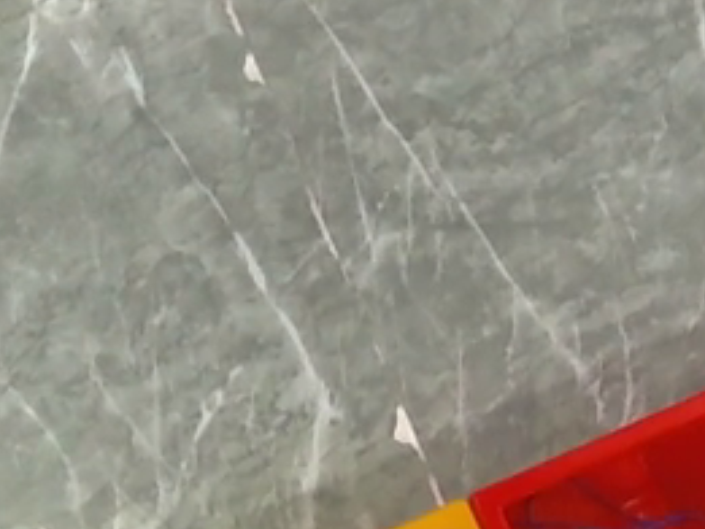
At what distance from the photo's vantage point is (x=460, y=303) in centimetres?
52.5

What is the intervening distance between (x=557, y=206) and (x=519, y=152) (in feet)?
0.110

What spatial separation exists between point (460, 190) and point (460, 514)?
0.186 metres

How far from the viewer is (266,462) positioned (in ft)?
1.598

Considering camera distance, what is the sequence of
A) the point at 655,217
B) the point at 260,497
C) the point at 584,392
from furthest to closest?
the point at 655,217, the point at 584,392, the point at 260,497

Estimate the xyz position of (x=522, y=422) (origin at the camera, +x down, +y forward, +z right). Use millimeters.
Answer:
(77, 512, 82)

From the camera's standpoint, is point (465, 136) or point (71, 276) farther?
point (465, 136)

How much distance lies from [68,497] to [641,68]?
364mm

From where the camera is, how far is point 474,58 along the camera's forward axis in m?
0.566

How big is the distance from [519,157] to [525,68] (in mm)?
49

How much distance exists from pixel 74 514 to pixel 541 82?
12.58 inches

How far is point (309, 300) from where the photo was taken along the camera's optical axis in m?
0.514

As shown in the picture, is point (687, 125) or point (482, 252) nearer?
point (482, 252)

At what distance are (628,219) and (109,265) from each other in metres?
0.260

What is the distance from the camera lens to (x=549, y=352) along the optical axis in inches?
20.67

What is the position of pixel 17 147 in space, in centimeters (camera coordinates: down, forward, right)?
(-5.6, 51.4, -16.2)

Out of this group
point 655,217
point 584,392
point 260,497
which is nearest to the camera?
point 260,497

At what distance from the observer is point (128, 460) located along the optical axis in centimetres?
47.8

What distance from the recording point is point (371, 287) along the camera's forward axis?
521 mm

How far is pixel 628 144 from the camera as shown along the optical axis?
22.25 inches

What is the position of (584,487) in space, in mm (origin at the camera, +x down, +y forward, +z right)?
(106, 500, 110)

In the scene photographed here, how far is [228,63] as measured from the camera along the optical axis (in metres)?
0.544
